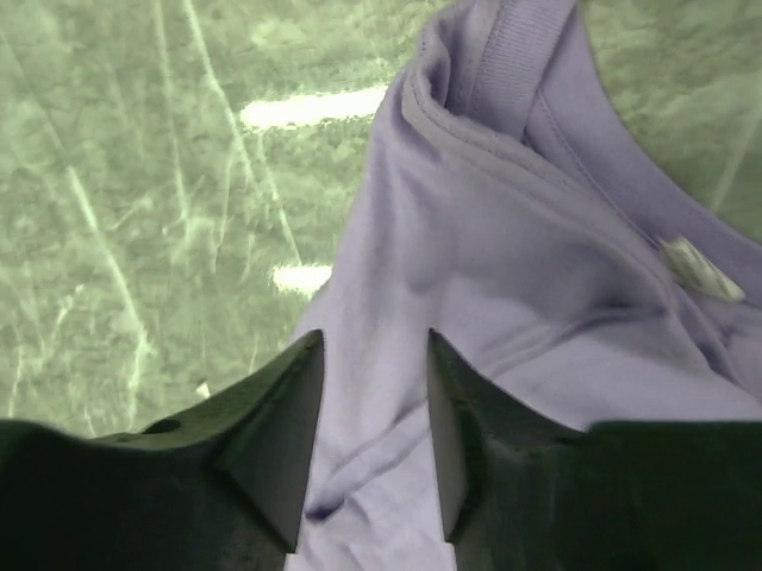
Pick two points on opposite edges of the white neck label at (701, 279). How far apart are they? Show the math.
Actual size ≈ 3.0 cm
Edges: (660, 241), (727, 302)
Size in pixels = √((727 − 660)² + (302 − 241)²) = 91 px
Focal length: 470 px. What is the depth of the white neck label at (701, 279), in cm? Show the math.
Distance = focal length × actual size / size in pixels = 470 × 3.0 / 91 = 15.5 cm
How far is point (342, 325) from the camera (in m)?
0.18
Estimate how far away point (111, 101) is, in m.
0.20
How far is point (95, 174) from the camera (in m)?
0.21
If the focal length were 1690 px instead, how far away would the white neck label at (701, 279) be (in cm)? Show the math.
Distance = focal length × actual size / size in pixels = 1690 × 3.0 / 91 = 55.7 cm
